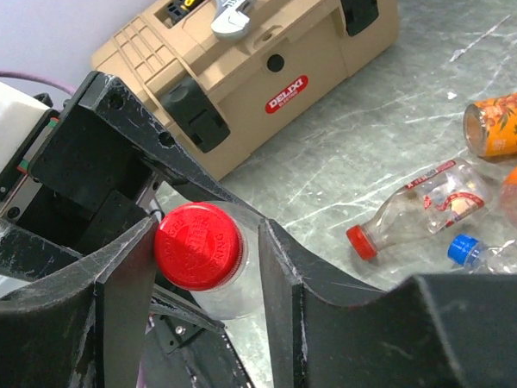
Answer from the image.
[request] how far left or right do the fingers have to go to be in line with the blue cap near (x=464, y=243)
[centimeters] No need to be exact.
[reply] right by 25 cm
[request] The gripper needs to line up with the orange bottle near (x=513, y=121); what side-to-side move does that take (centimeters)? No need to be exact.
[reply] right by 31 cm
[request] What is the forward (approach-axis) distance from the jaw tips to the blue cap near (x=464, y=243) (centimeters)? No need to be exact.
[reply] 11 cm
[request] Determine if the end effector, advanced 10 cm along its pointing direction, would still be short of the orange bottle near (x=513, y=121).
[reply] yes
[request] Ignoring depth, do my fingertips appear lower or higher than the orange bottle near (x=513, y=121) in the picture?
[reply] lower
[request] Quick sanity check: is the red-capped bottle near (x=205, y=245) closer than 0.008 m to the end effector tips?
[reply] no
